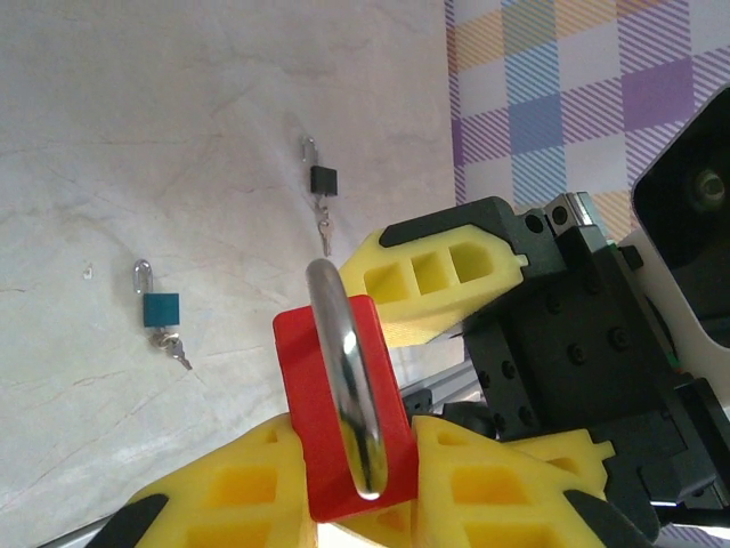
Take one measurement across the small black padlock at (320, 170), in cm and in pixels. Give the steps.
Actual size ≈ 6.4 cm
Edge pixels: (312, 138), (327, 195)
Apparent size = √((327 - 312)² + (195 - 138)²) = 59 px
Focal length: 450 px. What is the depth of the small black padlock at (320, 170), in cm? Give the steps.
Depth = focal length · actual size / apparent size = 450 · 6.4 / 59 = 48.8 cm
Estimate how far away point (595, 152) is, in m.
0.710
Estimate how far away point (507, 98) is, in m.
0.790
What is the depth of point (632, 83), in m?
0.677
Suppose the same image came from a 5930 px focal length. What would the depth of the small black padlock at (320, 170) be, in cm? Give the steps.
Depth = focal length · actual size / apparent size = 5930 · 6.4 / 59 = 643.3 cm
